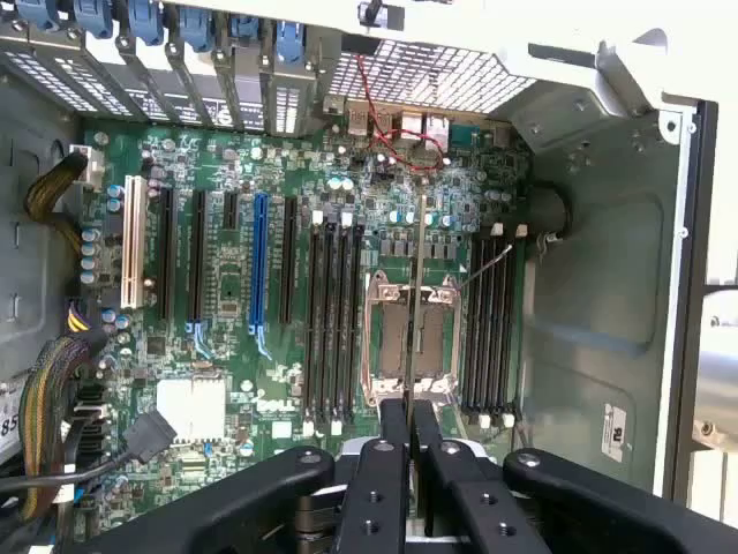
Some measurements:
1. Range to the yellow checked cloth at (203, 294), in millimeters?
Yellow checked cloth not visible.
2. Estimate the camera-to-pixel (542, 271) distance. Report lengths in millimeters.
348 mm.
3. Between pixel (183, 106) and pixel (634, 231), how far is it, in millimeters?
273 mm.
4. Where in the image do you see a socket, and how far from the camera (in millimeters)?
(386, 347), 344 mm
